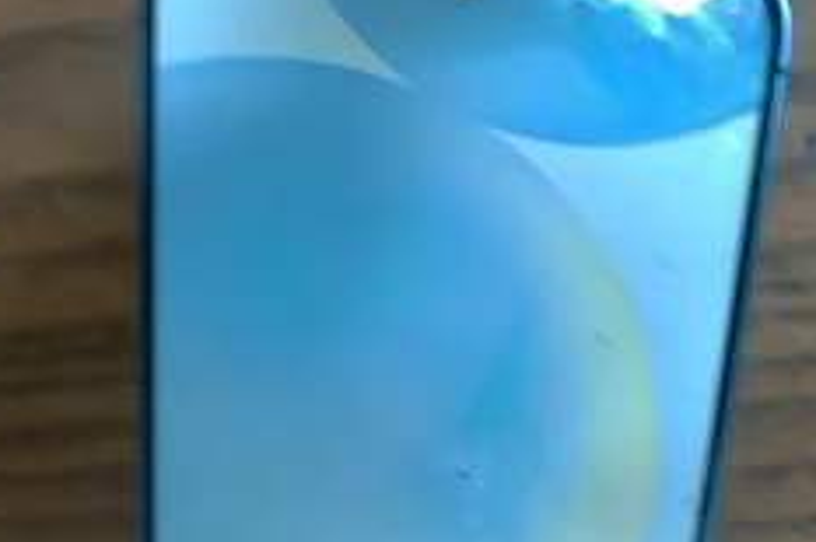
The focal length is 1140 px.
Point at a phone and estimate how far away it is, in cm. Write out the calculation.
Position in the image: (460, 110)
Edge pixels: (148, 456), (716, 456)
Apparent size = 716 - 148 = 568 px
Real size: about 7.3 cm
Distance = focal length * real size / apparent size = 1140 * 7.3 / 568 = 14.7 cm
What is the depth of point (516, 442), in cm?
14.6
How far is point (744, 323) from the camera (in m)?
0.141
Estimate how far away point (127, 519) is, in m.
0.160
